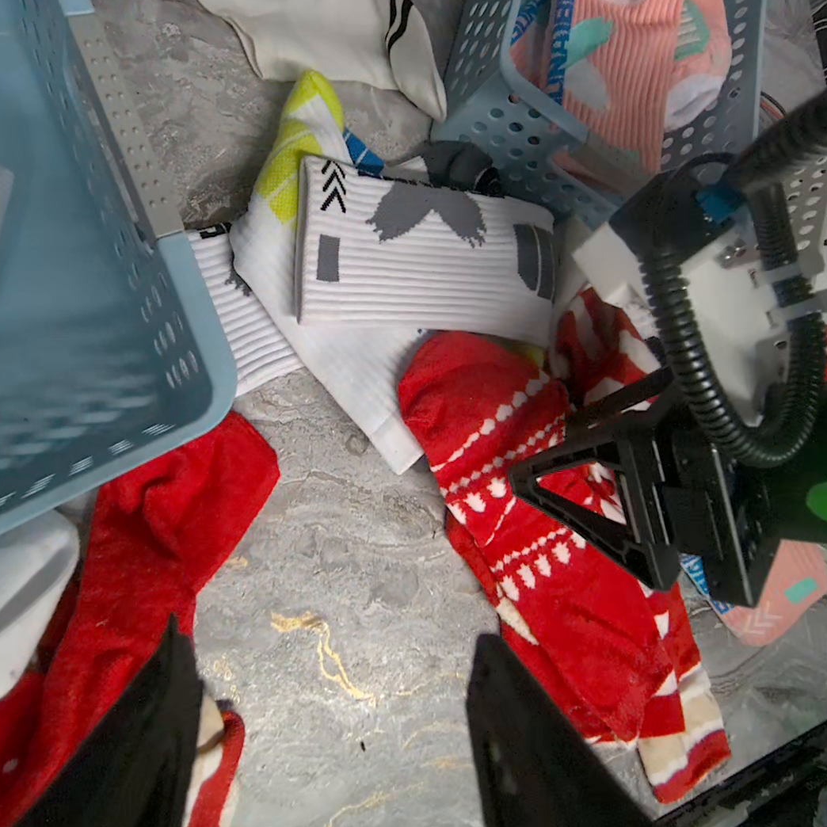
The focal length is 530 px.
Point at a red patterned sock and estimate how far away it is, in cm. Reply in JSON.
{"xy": [482, 409], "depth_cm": 27.5}
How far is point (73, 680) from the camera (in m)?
0.190
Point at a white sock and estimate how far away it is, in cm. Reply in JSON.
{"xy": [318, 9], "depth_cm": 32.0}
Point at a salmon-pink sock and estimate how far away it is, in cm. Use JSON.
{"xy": [641, 52], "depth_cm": 35.4}
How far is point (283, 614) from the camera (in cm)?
27.1
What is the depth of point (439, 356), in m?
0.282
